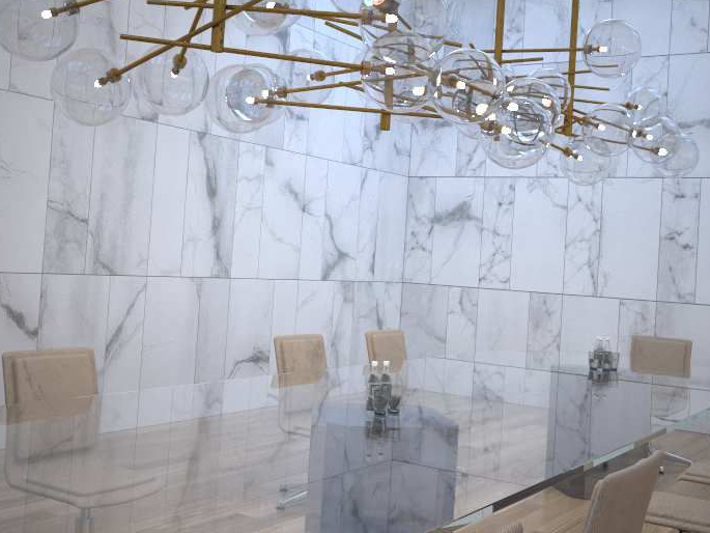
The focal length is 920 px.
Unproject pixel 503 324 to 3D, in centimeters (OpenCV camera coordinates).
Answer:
(164, 63, 1011)

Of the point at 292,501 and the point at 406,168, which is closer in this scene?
the point at 292,501

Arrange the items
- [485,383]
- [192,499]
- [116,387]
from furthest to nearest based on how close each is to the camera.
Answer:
[116,387], [485,383], [192,499]

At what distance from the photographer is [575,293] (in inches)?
380

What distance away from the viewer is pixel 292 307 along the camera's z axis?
914 centimetres

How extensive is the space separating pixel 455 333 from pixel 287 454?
751 centimetres

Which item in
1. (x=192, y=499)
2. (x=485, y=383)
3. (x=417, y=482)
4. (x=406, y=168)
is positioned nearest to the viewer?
(x=192, y=499)

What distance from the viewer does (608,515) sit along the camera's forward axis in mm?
2291

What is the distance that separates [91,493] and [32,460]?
0.42 meters

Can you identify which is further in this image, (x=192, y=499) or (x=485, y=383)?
(x=485, y=383)

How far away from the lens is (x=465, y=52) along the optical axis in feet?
10.8

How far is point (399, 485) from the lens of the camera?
8.88ft

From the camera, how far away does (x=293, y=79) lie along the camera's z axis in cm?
428

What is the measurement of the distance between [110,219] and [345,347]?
3510mm

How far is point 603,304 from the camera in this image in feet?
31.1

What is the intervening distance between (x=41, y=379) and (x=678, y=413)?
9.79ft

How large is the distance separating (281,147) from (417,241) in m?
2.52

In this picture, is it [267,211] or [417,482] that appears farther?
[267,211]

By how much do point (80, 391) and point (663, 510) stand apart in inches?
106

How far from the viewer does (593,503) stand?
90.6 inches

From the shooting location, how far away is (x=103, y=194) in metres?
7.12

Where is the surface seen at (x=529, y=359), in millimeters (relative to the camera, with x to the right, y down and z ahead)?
(1275, 678, 6709)

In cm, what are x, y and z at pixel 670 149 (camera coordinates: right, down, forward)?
(178, -66, 509)
